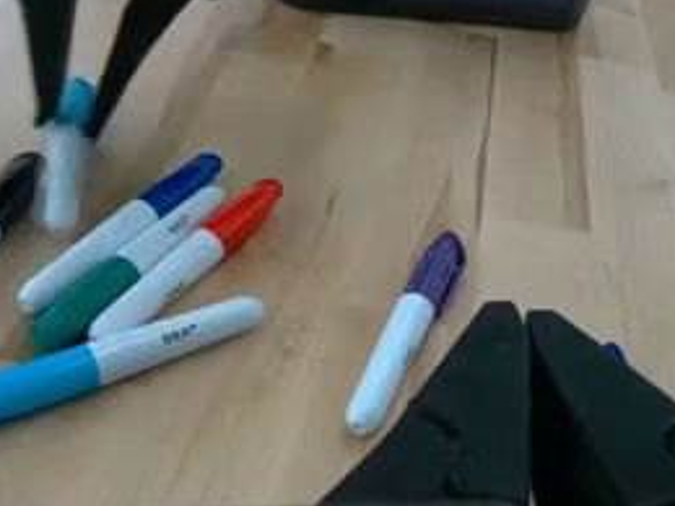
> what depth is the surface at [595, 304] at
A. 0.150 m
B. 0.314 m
B.
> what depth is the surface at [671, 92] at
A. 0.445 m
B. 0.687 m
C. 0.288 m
A.
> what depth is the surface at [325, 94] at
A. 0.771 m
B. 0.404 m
B.
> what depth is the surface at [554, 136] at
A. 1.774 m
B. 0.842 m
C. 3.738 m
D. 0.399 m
D.
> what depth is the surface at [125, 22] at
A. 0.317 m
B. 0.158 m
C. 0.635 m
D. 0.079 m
A.
